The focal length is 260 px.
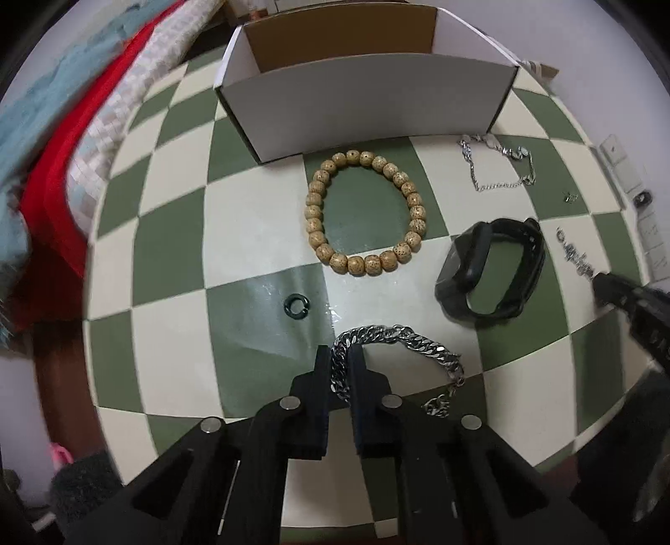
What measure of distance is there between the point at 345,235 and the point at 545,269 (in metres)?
0.126

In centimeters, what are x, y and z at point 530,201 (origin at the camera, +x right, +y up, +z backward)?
(13.0, 5.6, -13.0)

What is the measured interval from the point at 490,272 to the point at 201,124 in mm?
253

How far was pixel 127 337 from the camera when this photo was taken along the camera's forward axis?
0.449 ft

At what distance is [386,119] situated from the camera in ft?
0.438

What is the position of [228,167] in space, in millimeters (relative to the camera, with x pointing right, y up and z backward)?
(-76, 82, -156)

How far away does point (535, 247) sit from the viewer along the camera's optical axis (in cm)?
12.0

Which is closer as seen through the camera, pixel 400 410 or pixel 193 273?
pixel 400 410

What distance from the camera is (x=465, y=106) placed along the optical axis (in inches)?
4.78

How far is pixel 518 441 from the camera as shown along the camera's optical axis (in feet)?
0.328

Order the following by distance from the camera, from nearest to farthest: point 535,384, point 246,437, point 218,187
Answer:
point 246,437 → point 535,384 → point 218,187

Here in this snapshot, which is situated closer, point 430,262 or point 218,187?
point 430,262

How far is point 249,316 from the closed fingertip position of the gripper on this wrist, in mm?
50

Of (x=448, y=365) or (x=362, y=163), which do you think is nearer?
(x=448, y=365)

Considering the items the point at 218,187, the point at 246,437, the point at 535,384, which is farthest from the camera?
the point at 218,187

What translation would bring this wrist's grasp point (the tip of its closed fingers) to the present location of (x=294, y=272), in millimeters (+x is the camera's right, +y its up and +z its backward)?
(-22, 41, -4)

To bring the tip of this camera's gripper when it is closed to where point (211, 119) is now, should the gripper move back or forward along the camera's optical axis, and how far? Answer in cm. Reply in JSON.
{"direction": "forward", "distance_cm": 4.3}

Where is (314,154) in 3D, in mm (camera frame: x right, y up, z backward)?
(-15, 84, -151)

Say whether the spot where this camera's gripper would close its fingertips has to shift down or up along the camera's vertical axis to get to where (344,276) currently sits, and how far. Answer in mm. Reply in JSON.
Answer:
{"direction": "up", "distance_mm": 39}

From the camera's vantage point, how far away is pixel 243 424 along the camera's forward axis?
0.070 metres

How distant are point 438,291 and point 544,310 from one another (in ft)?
0.242

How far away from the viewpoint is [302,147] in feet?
0.487

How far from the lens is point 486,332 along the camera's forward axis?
117 mm

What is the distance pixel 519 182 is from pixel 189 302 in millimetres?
229

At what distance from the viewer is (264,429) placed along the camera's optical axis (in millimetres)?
63

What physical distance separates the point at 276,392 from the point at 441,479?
0.095 metres

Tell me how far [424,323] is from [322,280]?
56 mm
